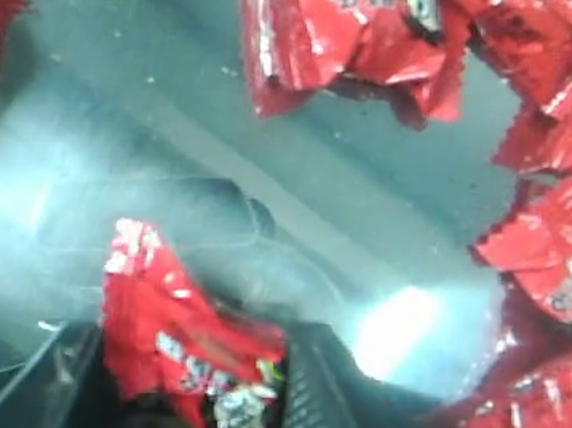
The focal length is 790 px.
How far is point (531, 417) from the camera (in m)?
0.119
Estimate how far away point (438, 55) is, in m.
0.122
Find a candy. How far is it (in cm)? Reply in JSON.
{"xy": [341, 10], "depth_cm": 11.9}
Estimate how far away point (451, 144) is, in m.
0.136
